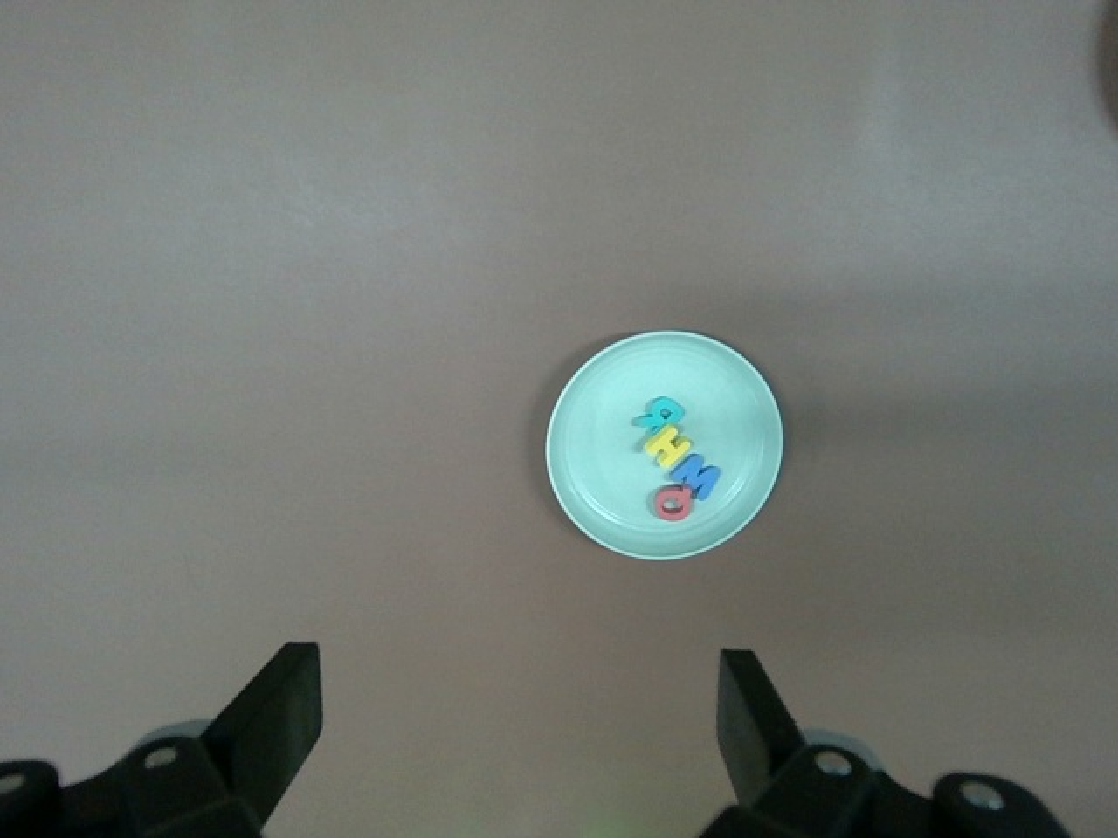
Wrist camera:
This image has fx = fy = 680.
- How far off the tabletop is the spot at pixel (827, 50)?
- It's 0.0 cm up.
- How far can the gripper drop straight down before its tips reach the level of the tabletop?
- The tips are 42.9 cm up.
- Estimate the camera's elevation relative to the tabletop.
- The camera is at 57.3 cm.
